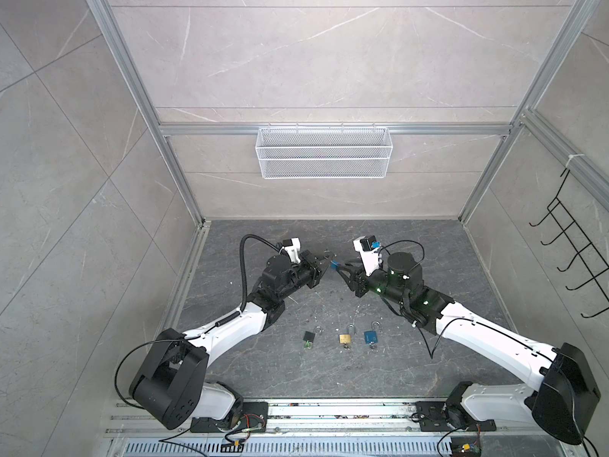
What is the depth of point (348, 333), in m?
0.905
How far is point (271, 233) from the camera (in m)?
1.187
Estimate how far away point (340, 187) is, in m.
1.142
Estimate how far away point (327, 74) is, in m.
0.811
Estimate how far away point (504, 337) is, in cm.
47.5
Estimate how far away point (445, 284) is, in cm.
102.8
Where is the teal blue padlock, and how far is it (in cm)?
(370, 336), 88.7 cm
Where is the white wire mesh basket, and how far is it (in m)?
(278, 158), 0.956 m
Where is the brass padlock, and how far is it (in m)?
(346, 337), 0.896 m
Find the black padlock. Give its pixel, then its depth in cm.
(308, 337), 88.3 cm
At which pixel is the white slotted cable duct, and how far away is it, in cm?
(129, 447), 71.1 cm
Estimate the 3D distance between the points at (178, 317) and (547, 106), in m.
1.352
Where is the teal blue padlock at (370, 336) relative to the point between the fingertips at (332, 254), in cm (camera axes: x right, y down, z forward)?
12.7, 26.4, 9.3
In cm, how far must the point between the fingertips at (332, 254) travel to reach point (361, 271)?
13.3
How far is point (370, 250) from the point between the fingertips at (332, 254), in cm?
16.8
